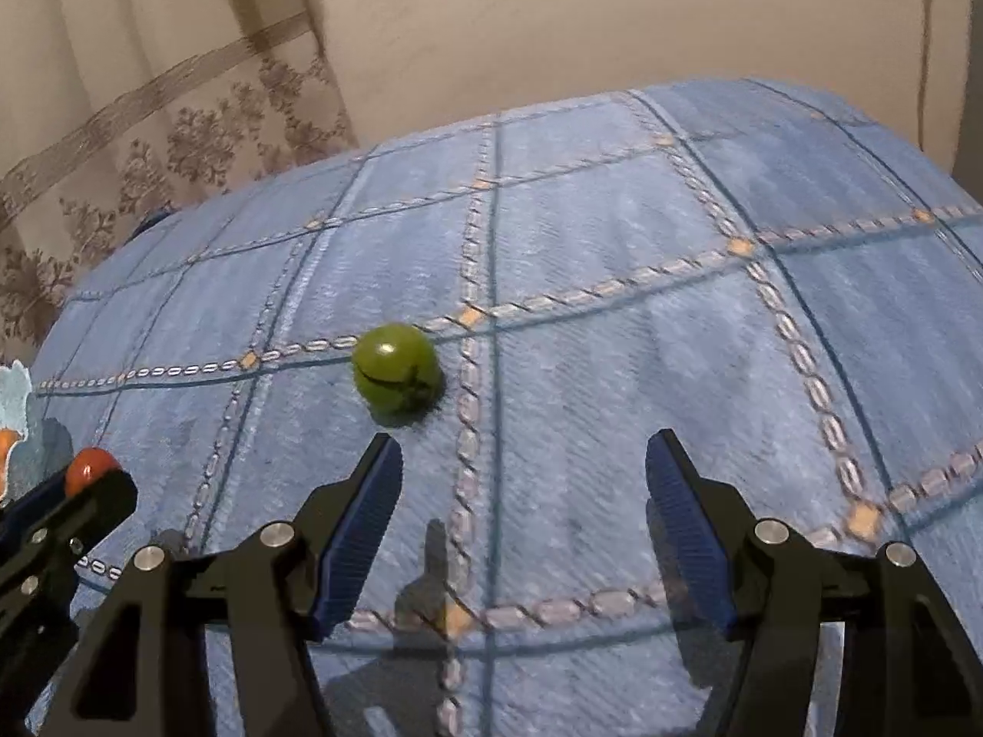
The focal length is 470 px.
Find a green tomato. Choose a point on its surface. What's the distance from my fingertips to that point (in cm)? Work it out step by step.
Where the fingertips would meet: pixel (528, 447), depth ≈ 12.9 cm
Green tomato: pixel (396, 376), depth ≈ 16.4 cm
Ahead = object depth - fingertip depth = 16.4 - 12.9 = 3.5 cm
Right of the fingertips ≈ -4.7 cm
Down from the fingertips ≈ -1.5 cm
Total distance = √(ahead² + right² + down²) = √(3.5² + (-4.7)² + (-1.5)²) = 6.0 cm
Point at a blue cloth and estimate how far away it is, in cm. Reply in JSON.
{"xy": [875, 334], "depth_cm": 14.7}
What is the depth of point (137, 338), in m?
0.256
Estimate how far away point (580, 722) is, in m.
0.089
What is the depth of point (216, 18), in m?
0.622
